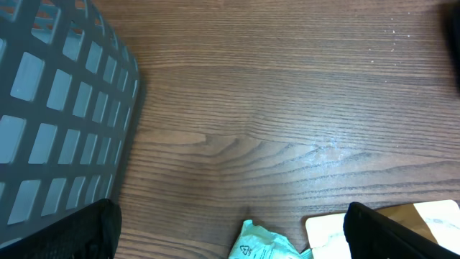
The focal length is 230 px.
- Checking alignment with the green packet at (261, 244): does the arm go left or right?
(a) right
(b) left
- a
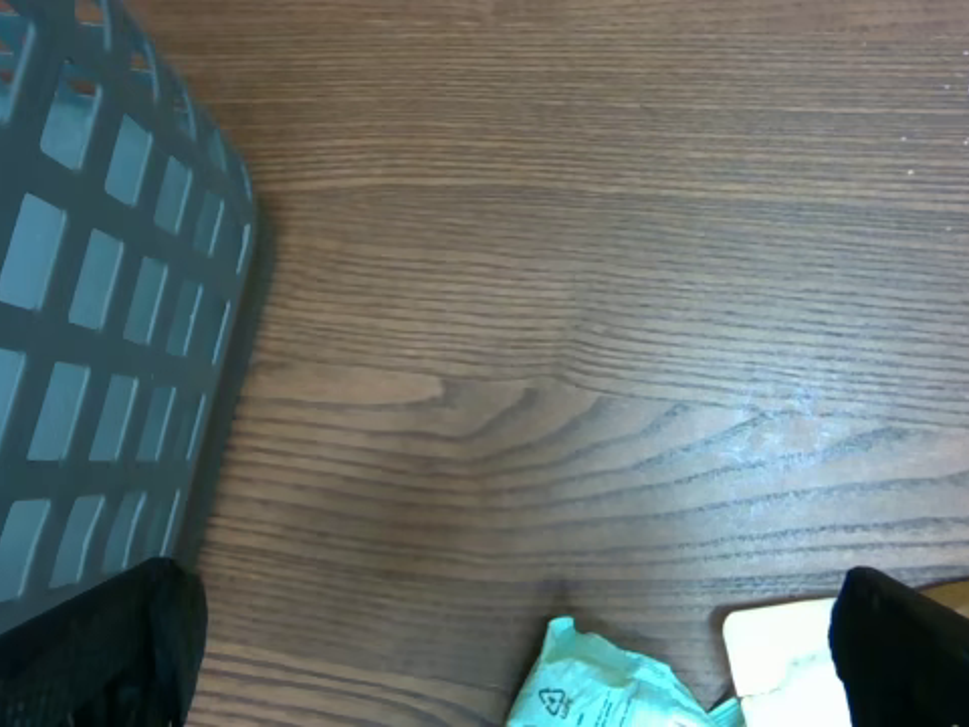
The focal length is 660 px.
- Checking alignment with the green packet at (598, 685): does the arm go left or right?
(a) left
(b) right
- b
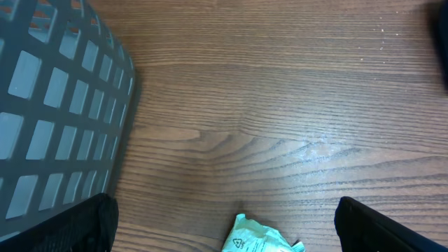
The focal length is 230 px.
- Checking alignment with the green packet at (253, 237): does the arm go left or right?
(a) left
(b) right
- b
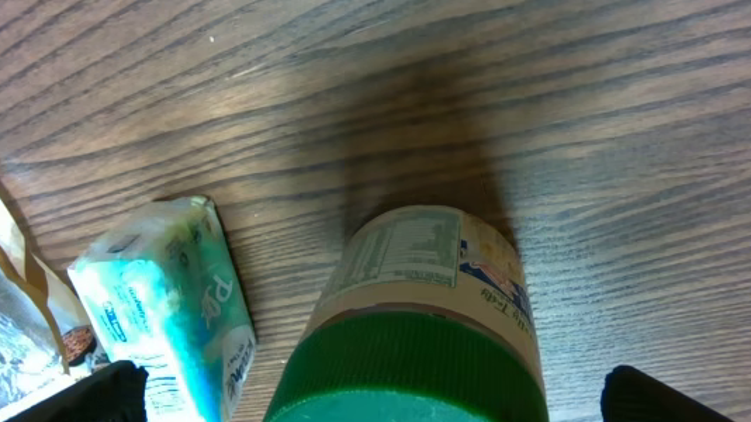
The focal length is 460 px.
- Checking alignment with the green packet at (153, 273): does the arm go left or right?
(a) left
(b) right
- a
